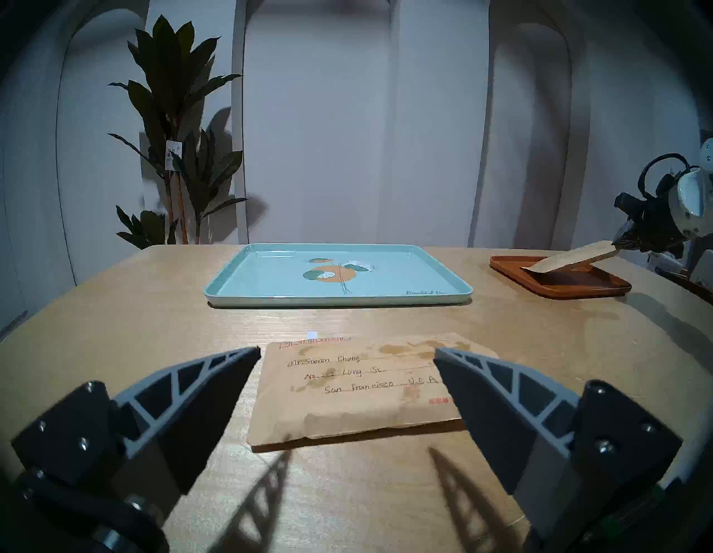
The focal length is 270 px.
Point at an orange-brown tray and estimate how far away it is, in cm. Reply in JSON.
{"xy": [578, 289], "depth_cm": 37.2}
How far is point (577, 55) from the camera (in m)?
1.335
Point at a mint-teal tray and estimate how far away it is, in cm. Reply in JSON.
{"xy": [270, 278], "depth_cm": 38.9}
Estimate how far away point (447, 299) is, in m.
0.336
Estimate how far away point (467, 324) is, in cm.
29.6
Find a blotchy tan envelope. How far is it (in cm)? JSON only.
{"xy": [359, 390], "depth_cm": 17.1}
